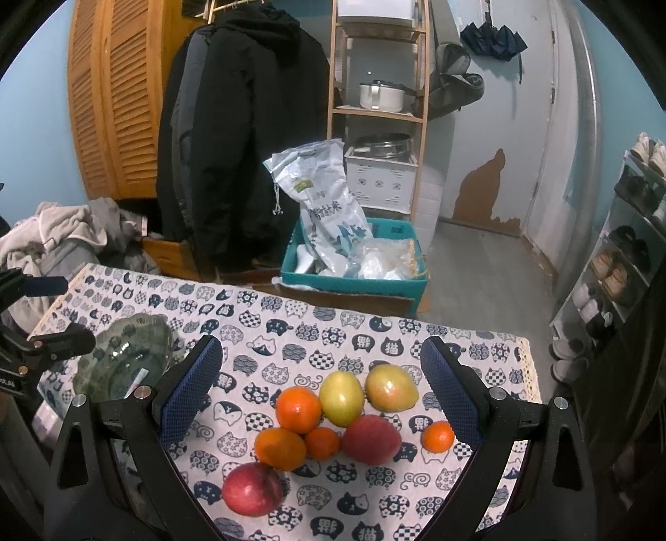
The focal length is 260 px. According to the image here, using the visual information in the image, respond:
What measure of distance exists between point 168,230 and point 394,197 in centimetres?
75.2

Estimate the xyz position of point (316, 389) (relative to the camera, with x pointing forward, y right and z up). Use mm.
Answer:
(369, -9, -187)

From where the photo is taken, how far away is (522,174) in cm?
121.4

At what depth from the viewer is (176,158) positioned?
602mm

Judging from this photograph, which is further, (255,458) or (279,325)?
(279,325)

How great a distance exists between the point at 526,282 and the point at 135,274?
1.711 m

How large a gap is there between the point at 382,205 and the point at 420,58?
630 millimetres

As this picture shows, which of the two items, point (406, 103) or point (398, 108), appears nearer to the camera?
point (398, 108)

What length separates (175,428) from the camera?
2.56 inches

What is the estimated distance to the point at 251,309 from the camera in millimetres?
468

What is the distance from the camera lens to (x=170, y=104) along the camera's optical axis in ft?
1.805

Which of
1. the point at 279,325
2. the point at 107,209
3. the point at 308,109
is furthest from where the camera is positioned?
the point at 107,209

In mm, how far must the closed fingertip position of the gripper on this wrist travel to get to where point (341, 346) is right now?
311

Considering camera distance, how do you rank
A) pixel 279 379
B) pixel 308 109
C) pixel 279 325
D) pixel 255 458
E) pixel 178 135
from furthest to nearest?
pixel 308 109 → pixel 178 135 → pixel 279 325 → pixel 279 379 → pixel 255 458

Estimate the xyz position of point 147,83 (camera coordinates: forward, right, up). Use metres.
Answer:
(0.525, -0.570, 0.608)

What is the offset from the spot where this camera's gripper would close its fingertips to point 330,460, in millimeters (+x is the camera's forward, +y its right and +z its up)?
(150, 11, -222)

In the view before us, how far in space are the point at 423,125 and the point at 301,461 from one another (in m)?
0.832

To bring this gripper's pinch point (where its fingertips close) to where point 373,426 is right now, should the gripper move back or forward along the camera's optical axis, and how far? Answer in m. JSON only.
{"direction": "forward", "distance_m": 0.135}

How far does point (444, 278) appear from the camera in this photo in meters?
1.141

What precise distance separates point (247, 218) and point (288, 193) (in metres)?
0.215

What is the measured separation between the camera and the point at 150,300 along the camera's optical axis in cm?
49.5

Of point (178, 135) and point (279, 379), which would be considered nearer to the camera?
point (279, 379)

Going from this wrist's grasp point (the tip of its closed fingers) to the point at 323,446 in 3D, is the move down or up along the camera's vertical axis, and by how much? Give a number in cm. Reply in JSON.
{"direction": "down", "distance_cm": 18.4}

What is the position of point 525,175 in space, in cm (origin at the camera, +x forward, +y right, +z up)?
(120.9, 133.0, 61.7)

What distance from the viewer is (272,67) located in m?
0.541

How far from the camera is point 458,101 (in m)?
0.602

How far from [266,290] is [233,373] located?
475 millimetres
